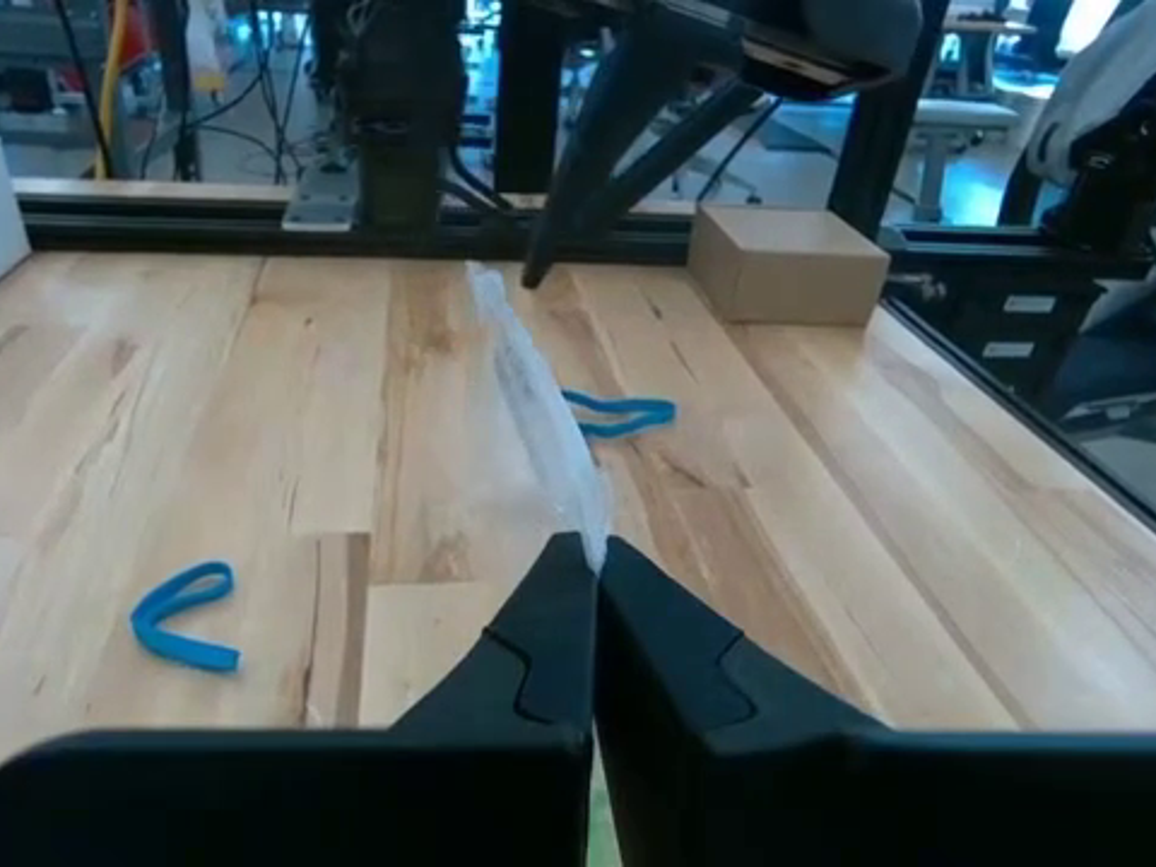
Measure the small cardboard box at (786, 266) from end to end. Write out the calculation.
Physical size ≈ 13.6 cm
Endpoints: (689, 261), (884, 272)
Apparent size = √((884 − 689)² + (272 − 261)²) = 195 px
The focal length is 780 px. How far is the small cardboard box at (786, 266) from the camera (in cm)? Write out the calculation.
Depth = focal length × physical size / apparent size = 780 × 13.6 / 195 = 54.4 cm
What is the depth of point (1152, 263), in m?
0.662
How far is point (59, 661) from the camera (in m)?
0.261
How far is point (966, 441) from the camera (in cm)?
42.3
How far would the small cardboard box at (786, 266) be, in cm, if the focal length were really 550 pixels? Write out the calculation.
Depth = focal length × physical size / apparent size = 550 × 13.6 / 195 = 38.4 cm
